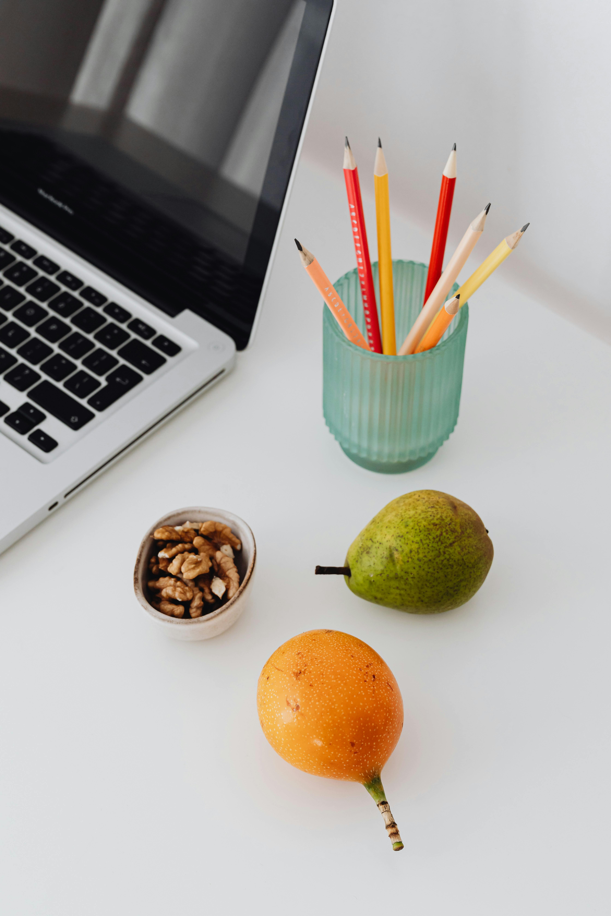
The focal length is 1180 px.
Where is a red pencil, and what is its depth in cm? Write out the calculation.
Pixel: (362, 248)
Opposite edges: (345, 138), (376, 351)
Size in the image = √((376 - 345)² + (351 - 138)²) = 215 px
Physical size ≈ 12.1 cm
Distance = focal length · physical size / size in the image = 1180 · 12.1 / 215 = 66.4 cm
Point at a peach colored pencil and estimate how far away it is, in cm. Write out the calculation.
Pixel: (444, 283)
Opposite edges: (402, 355), (488, 204)
Size in the image = √((488 - 402)² + (355 - 204)²) = 174 px
Physical size ≈ 9.5 cm
Distance = focal length · physical size / size in the image = 1180 · 9.5 / 174 = 64.4 cm
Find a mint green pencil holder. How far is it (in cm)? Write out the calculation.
Pixel: (392, 386)
Opposite edges: (390, 472), (394, 261)
Size in the image = √((394 - 390)² + (472 - 261)²) = 211 px
Physical size ≈ 12.4 cm
Distance = focal length · physical size / size in the image = 1180 · 12.4 / 211 = 69.3 cm
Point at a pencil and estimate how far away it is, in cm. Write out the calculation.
Pixel: (385, 251)
Opposite edges: (377, 139), (392, 355)
Size in the image = √((392 - 377)² + (355 - 139)²) = 217 px
Physical size ≈ 12.4 cm
Distance = focal length · physical size / size in the image = 1180 · 12.4 / 217 = 67.4 cm
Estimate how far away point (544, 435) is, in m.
0.743
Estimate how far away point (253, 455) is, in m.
0.741
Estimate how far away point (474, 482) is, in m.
0.723
